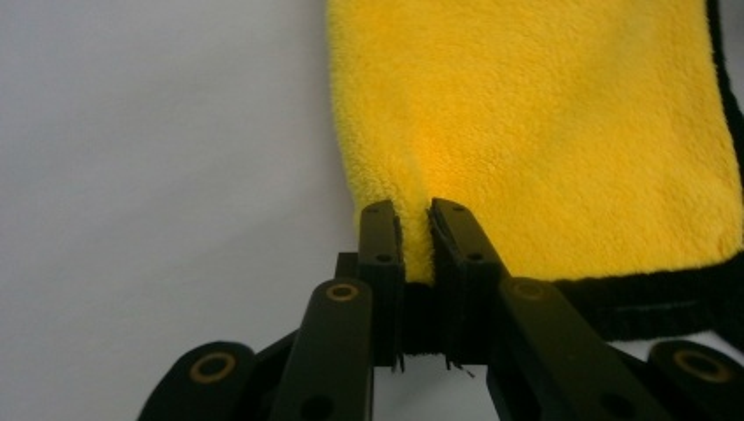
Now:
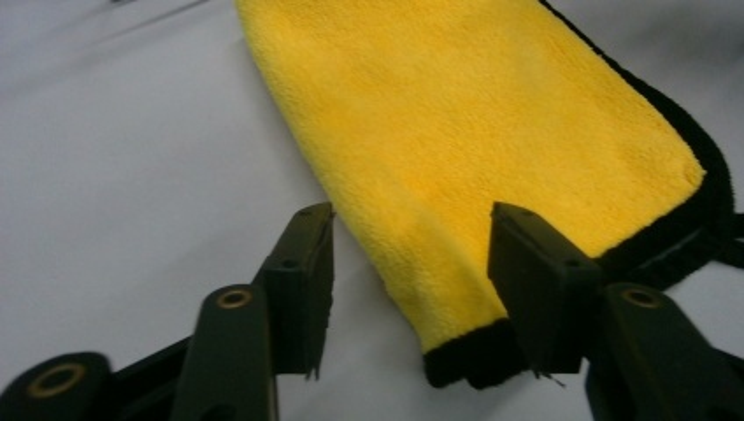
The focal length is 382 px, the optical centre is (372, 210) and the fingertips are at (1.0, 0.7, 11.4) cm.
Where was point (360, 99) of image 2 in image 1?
[416, 2]
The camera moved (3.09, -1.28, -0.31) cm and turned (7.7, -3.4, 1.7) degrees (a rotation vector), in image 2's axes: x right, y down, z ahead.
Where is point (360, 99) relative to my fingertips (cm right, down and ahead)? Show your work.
In image 1: (416, 2)
Lens distortion: small
Corrected for the turn = (416, 2) rotated by (-7.7, 3.4, -1.7) degrees = (431, 62)
Parallax in x = 431 - 360 = 71 px
Pixels from centre = 431 - 372 = 59 px
Depth = (focal length * move right - pixels from centre * move ahead) / parallax = (382 * 3.09 - 59 * (-0.31)) / 71 = (1180.38 - (-18.29)) / 71 = 1198.67 / 71 = 16.9 cm
Right of the camera = (x - centre x) * depth / focal length = (360 - 372) * 16.9 / 382 = -0.5 cm
Down from the camera = (y - centre y) * depth / focal length = (99 - 210) * 16.9 / 382 = -4.9 cm
From the fingertips = (right, down, depth) - fingertips = (-0.5, -4.9, 16.9) - (1.0, 0.7, 11.4) = (-1.5, -5.6, 5.5) cm
Between the fingers? no
